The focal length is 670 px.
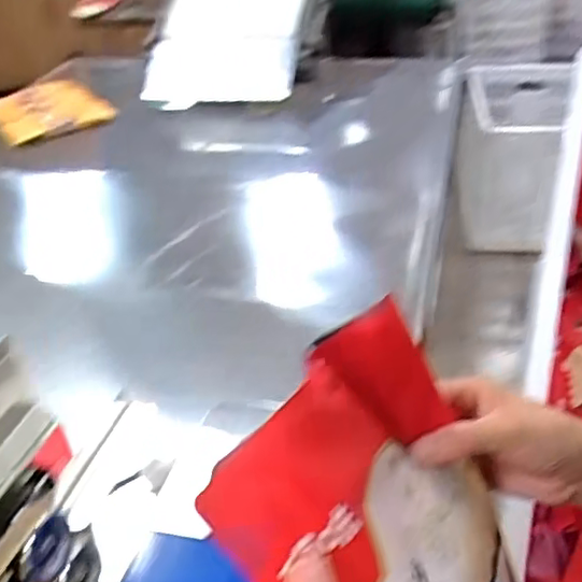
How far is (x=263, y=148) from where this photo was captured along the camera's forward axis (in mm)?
2005

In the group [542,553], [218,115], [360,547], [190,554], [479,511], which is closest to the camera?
[360,547]

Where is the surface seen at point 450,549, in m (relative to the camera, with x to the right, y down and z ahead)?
(0.087, 0.140, 0.350)

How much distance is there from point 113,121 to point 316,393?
5.339 feet

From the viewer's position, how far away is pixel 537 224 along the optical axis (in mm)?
2293

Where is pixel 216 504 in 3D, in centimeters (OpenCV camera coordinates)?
(-3.1, 8.9, 27.2)

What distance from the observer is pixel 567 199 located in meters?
0.74

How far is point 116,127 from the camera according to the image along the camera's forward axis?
5.938ft

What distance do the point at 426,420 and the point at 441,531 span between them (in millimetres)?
65

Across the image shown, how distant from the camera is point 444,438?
383 mm

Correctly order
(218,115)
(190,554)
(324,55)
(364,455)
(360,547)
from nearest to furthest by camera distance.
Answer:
(360,547), (364,455), (190,554), (218,115), (324,55)

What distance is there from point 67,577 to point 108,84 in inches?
74.62

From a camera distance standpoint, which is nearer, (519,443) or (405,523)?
(405,523)

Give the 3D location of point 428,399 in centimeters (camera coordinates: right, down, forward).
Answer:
(8.0, 6.4, 38.8)

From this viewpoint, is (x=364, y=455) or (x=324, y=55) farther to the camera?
(x=324, y=55)

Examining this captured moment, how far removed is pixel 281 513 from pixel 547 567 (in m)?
0.39

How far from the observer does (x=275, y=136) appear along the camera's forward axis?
1.94 metres

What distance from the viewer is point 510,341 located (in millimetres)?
2202

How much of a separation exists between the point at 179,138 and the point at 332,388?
177.7 cm

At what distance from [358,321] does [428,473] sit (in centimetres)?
10.0

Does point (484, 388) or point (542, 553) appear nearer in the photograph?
point (484, 388)

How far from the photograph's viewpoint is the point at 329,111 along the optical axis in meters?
2.03

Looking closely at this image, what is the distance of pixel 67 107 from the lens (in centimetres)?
178.8
